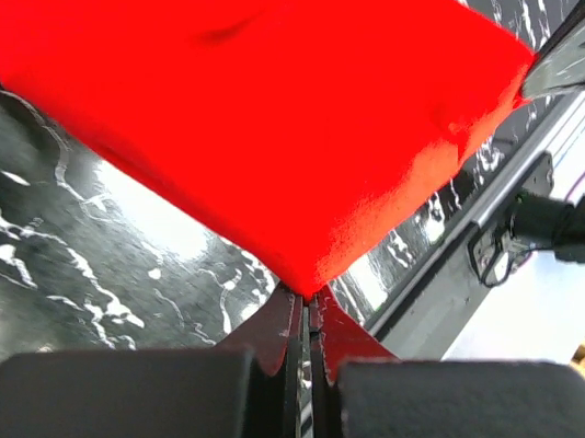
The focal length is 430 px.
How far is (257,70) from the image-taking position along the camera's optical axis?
177mm

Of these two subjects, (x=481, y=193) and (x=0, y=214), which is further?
(x=481, y=193)

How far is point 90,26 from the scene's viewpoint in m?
0.18

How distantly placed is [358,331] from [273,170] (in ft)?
0.26

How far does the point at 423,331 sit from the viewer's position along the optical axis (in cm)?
48.8

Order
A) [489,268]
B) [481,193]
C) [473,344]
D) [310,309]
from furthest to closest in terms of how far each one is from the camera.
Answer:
[473,344] → [489,268] → [481,193] → [310,309]

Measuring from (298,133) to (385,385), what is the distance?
0.459 ft

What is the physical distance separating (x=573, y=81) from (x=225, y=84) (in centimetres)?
19.1

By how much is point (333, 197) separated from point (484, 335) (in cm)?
54.2

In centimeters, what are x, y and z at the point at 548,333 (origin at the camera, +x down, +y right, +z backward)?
(21.3, 47.5, -76.1)

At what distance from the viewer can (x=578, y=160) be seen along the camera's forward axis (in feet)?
2.12

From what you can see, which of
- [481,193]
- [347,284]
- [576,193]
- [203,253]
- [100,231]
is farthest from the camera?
[576,193]

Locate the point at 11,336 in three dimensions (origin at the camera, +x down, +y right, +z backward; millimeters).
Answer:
(65, -154, -239)

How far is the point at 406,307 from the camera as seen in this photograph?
46.2 cm

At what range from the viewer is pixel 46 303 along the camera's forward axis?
246mm

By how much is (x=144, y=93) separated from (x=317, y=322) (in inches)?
4.69

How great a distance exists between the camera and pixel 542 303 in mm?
706

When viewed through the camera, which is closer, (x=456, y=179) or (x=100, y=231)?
(x=100, y=231)

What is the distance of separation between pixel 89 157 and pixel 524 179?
0.52m

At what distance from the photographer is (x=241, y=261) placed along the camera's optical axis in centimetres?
31.8

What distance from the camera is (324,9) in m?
0.20

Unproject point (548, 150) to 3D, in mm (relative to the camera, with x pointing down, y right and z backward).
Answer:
(-95, 356, -575)

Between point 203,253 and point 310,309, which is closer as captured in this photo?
point 310,309
